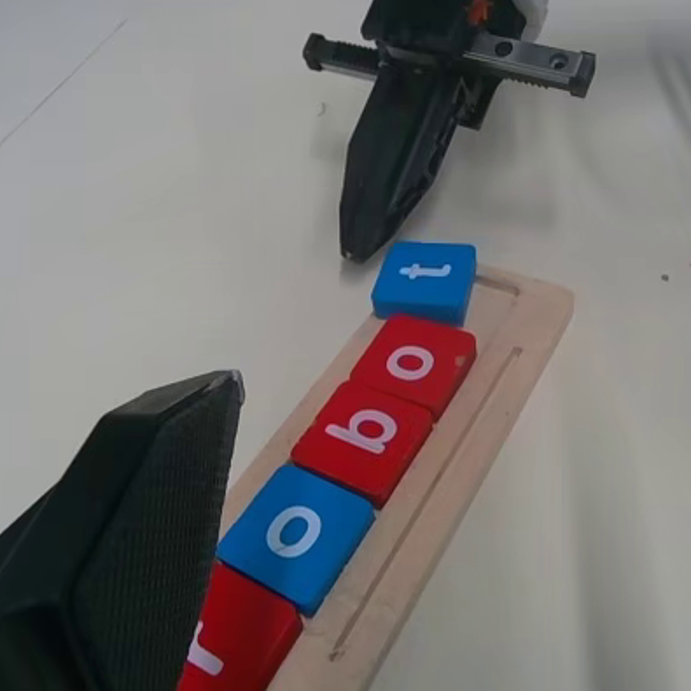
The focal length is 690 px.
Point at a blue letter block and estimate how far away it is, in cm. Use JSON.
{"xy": [294, 537], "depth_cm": 18.5}
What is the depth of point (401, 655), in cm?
17.2
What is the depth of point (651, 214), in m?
0.286
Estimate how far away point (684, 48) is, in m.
0.376
